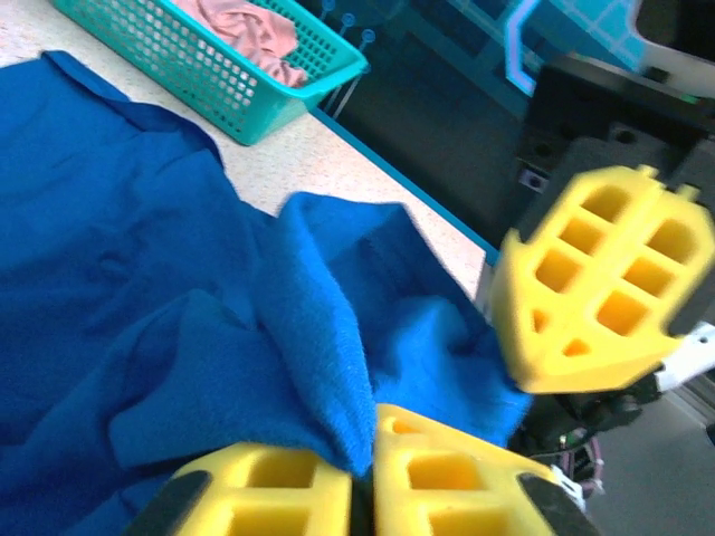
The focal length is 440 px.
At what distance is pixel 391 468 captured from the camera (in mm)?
65

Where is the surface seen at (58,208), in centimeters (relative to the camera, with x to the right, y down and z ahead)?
(-23.0, -4.5, 33.1)

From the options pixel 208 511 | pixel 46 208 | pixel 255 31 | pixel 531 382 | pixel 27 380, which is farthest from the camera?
pixel 255 31

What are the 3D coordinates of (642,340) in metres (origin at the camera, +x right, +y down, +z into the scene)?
(0.071, 0.018, 0.107)

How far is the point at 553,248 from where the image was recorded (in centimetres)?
11.8

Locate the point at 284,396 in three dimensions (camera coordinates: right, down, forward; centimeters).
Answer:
(-1.3, 2.3, 7.7)

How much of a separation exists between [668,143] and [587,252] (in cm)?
4.2

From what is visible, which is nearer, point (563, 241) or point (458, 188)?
point (563, 241)

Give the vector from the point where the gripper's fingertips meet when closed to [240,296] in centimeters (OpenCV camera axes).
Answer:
(-9.5, -1.1, 25.8)

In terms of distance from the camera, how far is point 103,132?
1.316 feet

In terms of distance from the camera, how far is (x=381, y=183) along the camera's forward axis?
0.637 metres

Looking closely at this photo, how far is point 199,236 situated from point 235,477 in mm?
337

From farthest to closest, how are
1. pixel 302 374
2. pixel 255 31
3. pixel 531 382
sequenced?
pixel 255 31, pixel 531 382, pixel 302 374

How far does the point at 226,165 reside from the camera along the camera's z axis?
479mm

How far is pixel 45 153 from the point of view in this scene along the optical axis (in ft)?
1.180

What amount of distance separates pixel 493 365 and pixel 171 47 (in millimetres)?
489

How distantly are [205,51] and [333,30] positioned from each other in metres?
0.262

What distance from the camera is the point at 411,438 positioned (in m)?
0.074

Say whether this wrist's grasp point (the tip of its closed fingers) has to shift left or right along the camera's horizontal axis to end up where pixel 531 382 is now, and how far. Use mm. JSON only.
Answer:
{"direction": "right", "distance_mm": 45}

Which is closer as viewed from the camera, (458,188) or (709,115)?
(709,115)

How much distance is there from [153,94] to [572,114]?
1.591 ft

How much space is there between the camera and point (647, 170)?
11.8 centimetres

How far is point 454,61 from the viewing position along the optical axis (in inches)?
23.76

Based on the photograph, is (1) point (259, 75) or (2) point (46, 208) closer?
(2) point (46, 208)

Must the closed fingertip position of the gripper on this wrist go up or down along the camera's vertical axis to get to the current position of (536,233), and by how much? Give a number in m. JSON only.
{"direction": "up", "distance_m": 0.044}

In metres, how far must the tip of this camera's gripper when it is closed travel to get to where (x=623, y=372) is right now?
0.072

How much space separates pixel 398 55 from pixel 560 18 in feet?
0.700
